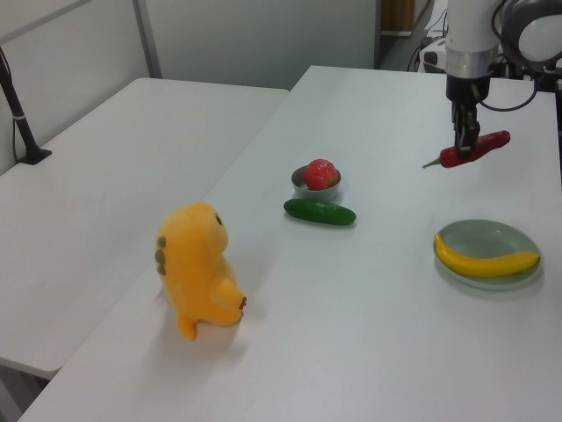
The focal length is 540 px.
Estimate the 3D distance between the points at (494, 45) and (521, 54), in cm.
11.8
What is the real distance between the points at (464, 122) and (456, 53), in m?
0.14
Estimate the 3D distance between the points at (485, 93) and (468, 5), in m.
0.17
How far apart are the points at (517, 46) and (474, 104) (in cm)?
18.0
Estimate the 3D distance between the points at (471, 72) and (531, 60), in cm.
12.8
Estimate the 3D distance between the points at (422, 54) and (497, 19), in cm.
14.7
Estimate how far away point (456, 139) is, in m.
1.07
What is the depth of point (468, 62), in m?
0.90
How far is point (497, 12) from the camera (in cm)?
85.3
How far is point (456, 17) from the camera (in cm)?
86.5
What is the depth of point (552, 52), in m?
0.78
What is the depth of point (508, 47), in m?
0.80
